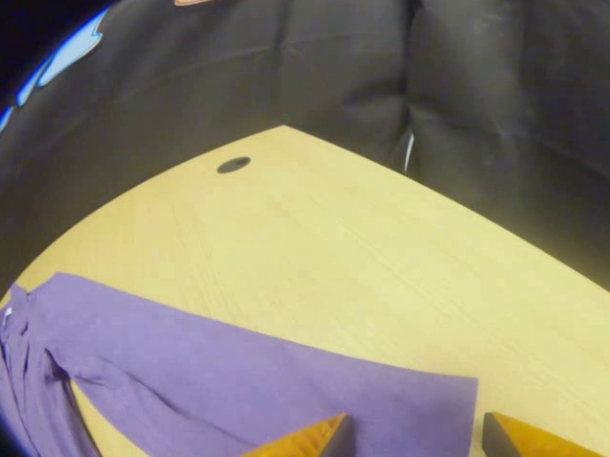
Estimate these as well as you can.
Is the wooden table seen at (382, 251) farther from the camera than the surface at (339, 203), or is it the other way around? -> the surface at (339, 203)
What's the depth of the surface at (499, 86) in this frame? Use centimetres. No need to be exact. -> 39 centimetres
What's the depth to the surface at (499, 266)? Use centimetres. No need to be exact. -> 19 centimetres
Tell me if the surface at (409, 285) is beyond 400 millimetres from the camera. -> no
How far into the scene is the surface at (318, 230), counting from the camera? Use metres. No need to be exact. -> 0.27 metres
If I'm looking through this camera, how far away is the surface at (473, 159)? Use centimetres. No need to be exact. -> 50 centimetres
